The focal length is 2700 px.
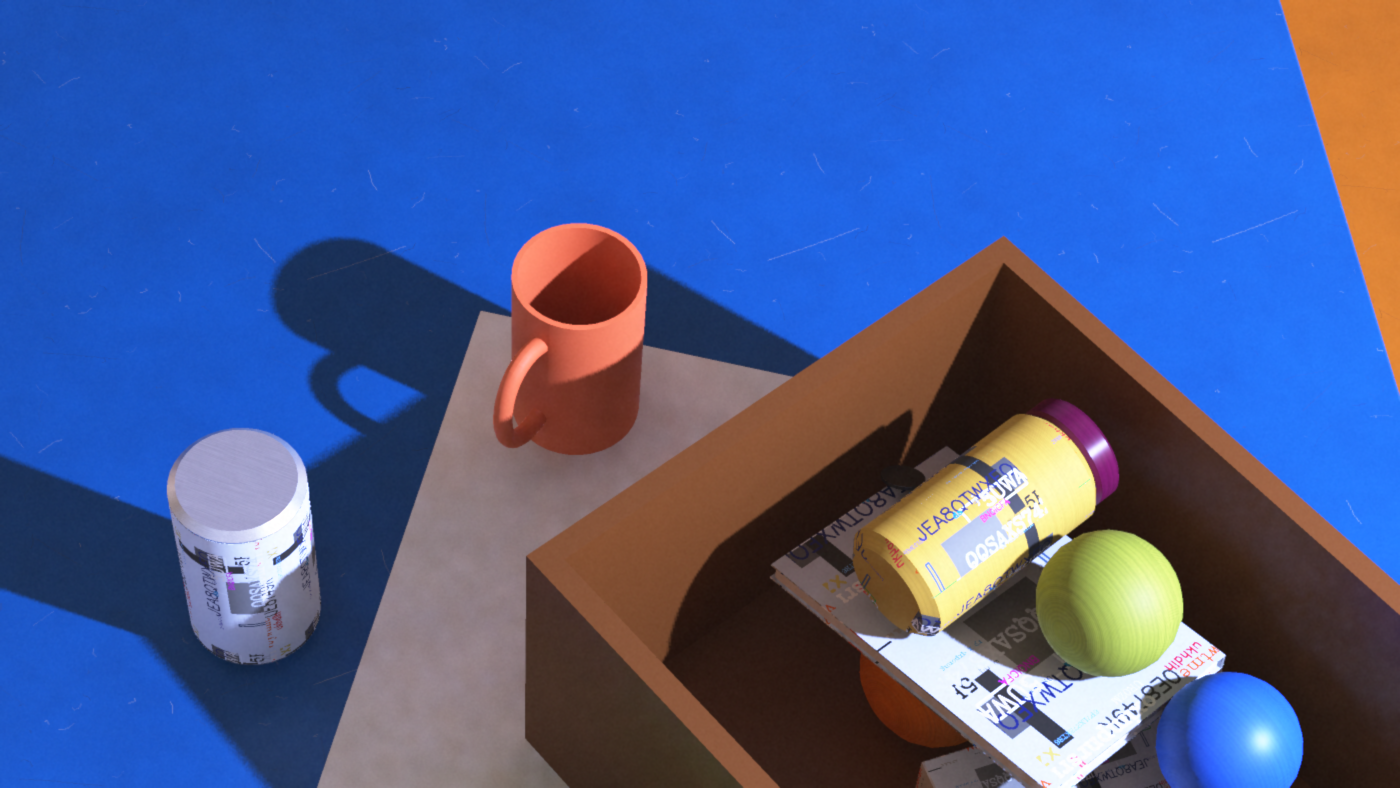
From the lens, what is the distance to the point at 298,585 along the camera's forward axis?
132.1cm

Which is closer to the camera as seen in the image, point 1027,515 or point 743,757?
point 743,757

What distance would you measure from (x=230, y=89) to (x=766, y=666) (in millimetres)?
492

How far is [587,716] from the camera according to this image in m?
1.25

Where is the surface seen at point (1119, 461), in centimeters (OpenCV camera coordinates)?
(20.7, 3.3, 133.3)

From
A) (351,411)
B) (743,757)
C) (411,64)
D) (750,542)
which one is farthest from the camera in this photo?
(411,64)

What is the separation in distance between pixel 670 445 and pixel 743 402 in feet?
0.16

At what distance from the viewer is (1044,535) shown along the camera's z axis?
49.89 inches

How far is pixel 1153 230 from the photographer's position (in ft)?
5.12

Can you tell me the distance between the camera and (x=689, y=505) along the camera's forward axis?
4.137 feet

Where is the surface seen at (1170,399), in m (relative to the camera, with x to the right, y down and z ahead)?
(0.223, 0.003, 1.279)

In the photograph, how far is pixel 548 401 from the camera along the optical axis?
4.630 feet

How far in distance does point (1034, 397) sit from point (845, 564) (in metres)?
0.14

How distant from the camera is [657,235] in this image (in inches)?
60.58

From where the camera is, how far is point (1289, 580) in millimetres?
1270

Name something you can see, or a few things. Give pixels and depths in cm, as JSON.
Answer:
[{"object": "jar", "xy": [984, 516], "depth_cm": 125.0}, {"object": "coin", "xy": [902, 477], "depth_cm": 134.6}]

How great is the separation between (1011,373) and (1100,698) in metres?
0.19
